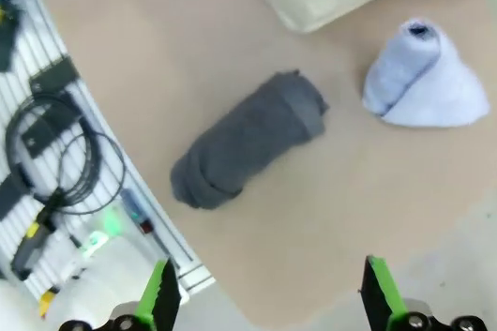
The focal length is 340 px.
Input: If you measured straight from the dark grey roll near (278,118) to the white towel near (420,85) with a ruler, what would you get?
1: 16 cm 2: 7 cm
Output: 1
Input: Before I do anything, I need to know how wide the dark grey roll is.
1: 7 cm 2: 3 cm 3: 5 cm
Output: 1
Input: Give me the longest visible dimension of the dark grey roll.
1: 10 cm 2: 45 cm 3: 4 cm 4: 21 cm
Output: 4
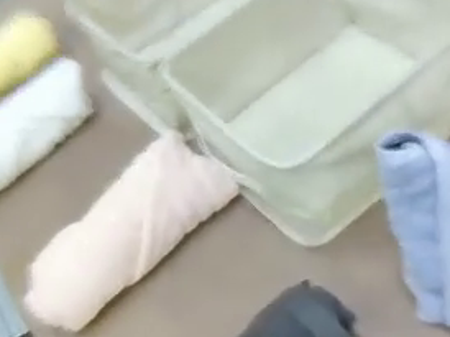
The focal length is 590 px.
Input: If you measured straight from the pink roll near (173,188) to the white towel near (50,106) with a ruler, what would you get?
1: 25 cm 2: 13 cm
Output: 1
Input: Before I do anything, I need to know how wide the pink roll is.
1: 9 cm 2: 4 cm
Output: 1
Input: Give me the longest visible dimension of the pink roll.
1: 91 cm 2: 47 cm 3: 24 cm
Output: 3
